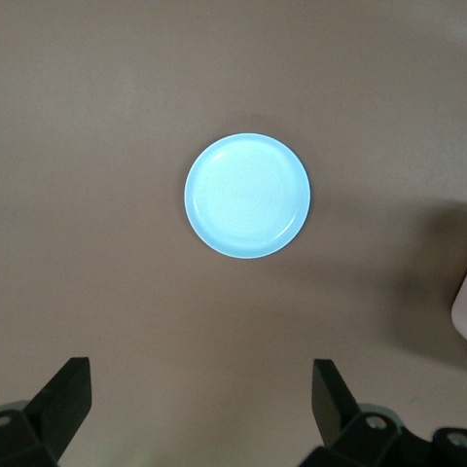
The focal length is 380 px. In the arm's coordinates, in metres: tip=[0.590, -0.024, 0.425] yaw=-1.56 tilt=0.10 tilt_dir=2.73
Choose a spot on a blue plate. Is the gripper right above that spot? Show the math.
Blue plate: at (246, 187)
Spot straight below the gripper: (229, 229)
Gap right in the image ≈ 0.027 m
Gap up in the image ≈ 0.065 m
Image right, in the arm's axes = (cos(yaw), sin(yaw)) = (cos(-1.56), sin(-1.56)) = (0.011, -1.000)
Image up, in the arm's axes = (-sin(yaw), cos(yaw)) = (1.000, 0.011)
Move = gap right × image right + gap up × image up = 0.027 × (0.011, -1.000) + 0.065 × (1.000, 0.011) = (0.065, -0.026) m
New position = tip + move = (0.590, -0.024) + (0.065, -0.026) = (0.655, -0.050) m
Length of the move = √(0.065² + (-0.026)²) = 0.070 m
Lined up (within 0.02 m)? 0.070 ≥ 0.02, so no
